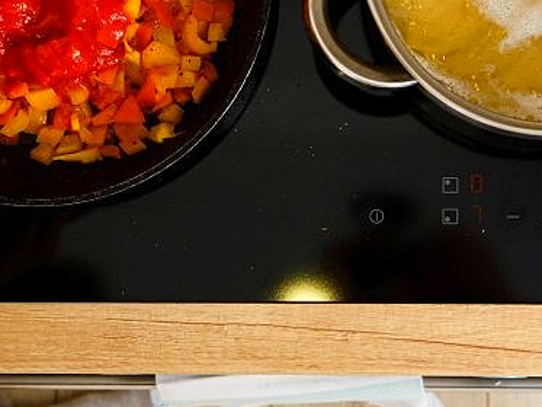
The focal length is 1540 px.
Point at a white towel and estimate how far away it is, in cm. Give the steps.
Pixel: (301, 391)
Opposite edges: (150, 391), (441, 400)
Size in pixels = sqrt((441 - 150)^2 + (400 - 391)^2) = 291 px
Real size: about 19.6 cm
Depth = focal length * real size / size in pixels = 1540 * 19.6 / 291 = 103.7 cm
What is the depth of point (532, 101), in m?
0.778
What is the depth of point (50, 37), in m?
0.804
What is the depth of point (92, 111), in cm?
82.2
